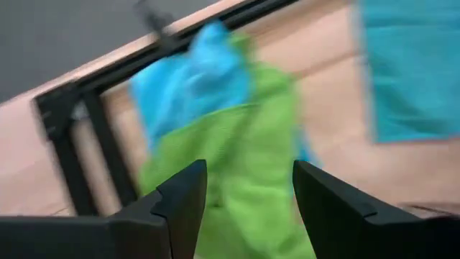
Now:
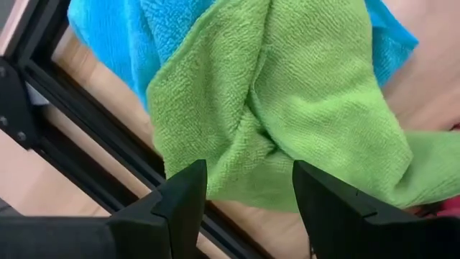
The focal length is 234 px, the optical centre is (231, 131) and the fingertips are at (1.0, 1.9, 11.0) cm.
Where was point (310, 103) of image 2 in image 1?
[250, 184]
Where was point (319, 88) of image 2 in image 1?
[257, 178]
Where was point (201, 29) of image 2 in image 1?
[207, 121]
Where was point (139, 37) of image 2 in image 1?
[171, 108]
